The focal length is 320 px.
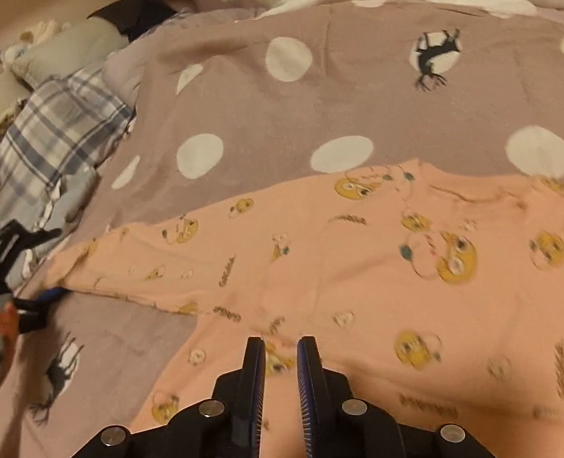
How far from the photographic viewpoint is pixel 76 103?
0.719 meters

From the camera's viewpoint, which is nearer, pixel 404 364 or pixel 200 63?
pixel 404 364

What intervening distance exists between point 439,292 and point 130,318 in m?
0.262

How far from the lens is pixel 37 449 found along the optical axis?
184mm

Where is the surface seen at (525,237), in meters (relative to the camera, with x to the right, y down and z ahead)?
(0.172, 0.000, 0.182)

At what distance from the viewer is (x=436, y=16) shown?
0.334m

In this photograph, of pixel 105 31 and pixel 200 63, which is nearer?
pixel 200 63

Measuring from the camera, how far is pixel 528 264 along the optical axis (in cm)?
16.7

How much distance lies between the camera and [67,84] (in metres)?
0.744

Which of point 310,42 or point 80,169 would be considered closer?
point 310,42

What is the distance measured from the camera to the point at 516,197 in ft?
0.676

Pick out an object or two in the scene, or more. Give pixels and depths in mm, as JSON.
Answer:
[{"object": "sleeve", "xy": [156, 257], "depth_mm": 325}, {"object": "dotted bed cover", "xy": [333, 79], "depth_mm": 386}]

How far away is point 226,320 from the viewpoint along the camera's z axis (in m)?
0.219

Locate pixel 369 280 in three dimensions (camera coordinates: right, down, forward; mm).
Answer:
(58, 33, 206)

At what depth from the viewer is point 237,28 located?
0.431 metres

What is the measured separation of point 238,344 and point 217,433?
136 mm

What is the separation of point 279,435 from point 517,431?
5.01 inches
